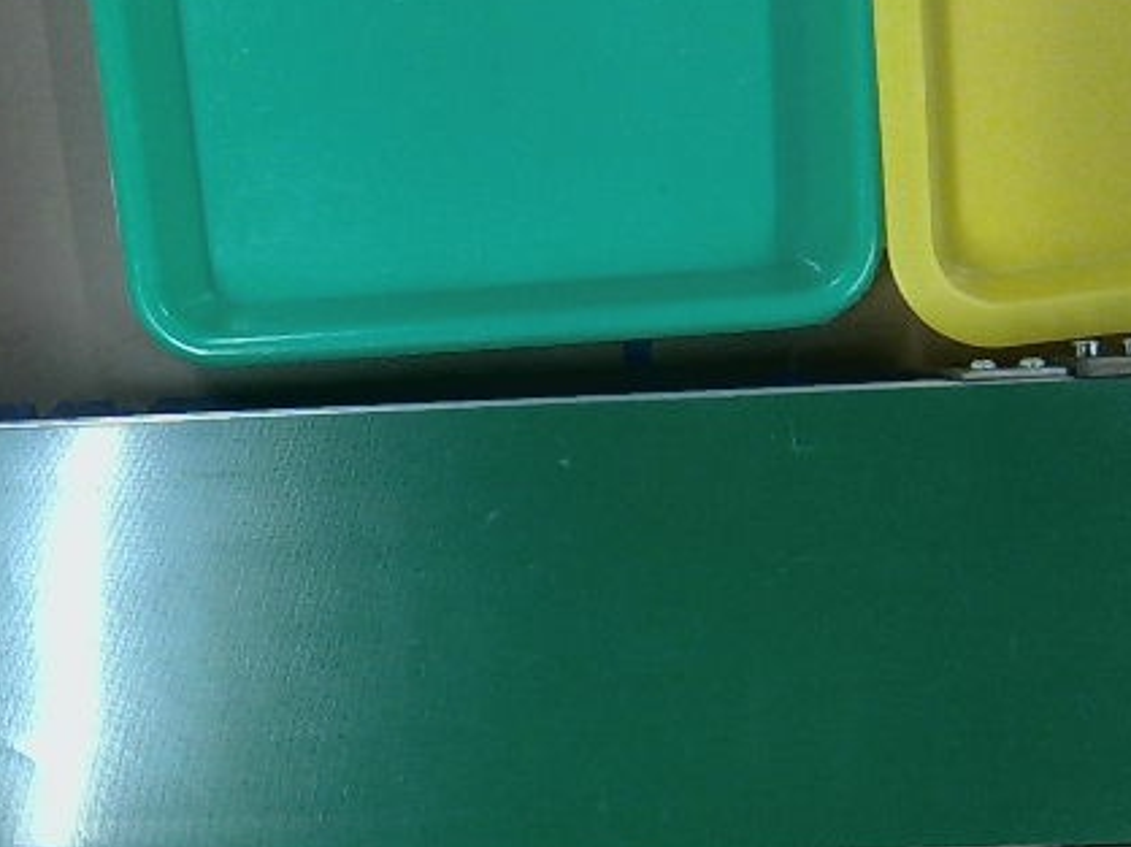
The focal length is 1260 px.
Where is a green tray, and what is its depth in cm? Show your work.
Position in the image: (420, 158)
Edge pixels: (114, 162), (878, 162)
Apparent size = 878 − 114 = 764 px
Real size ≈ 25.0 cm
Depth = focal length × real size / apparent size = 1260 × 25.0 / 764 = 41.2 cm
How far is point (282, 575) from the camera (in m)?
0.40
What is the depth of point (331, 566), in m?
0.40
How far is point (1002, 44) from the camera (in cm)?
41.7
